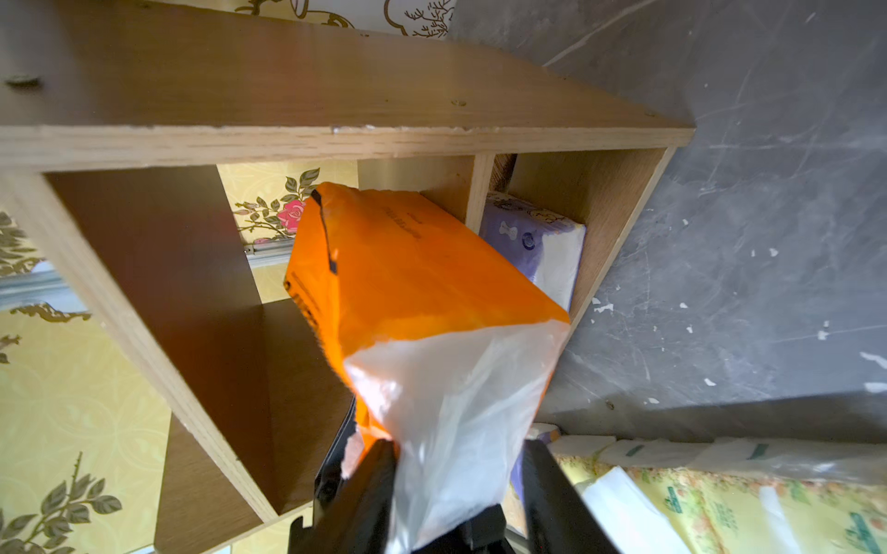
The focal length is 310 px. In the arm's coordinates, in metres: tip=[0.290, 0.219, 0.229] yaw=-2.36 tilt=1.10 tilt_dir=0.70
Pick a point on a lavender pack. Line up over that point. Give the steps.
Lavender pack: pixel (532, 240)
Where the gripper would land: (455, 456)
Error right in the image: about -0.140 m (measured in the arm's xy plane; from this camera angle, the point appears right of the landing spot)
Error up in the image: about 0.009 m
Image right, in the arm's axes = (cos(yaw), sin(yaw)) = (cos(-2.36), sin(-2.36)) = (-0.710, -0.704)
Image up, in the arm's axes = (-sin(yaw), cos(yaw)) = (0.704, -0.710)
Move = error right * image right + error up * image up = -0.140 * (-0.710, -0.704) + 0.009 * (0.704, -0.710) = (0.106, 0.092) m
Goal = tip + move = (0.290, 0.219) + (0.106, 0.092) = (0.396, 0.311) m
Distance to move = sqrt(0.106^2 + 0.092^2) = 0.140 m
Lined up to begin with (within 0.02 m)? 0.140 >= 0.02, so no
